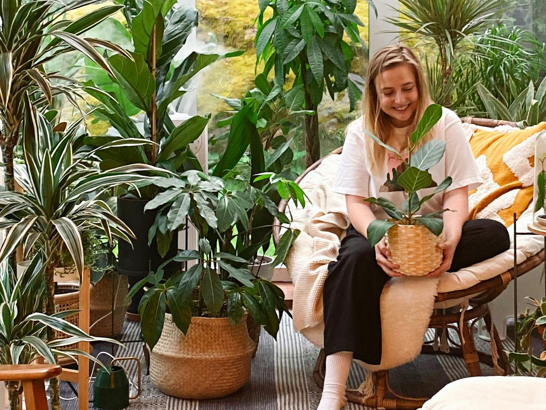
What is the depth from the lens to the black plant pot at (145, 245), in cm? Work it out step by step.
Edges: (134, 196), (134, 282)
Actual size across the view ≈ 34.5 cm
Apparent size = 282 - 196 = 86 px
Focal length ≈ 1060 px
Depth = focal length × actual size / apparent size = 1060 × 34.5 / 86 = 425.2 cm
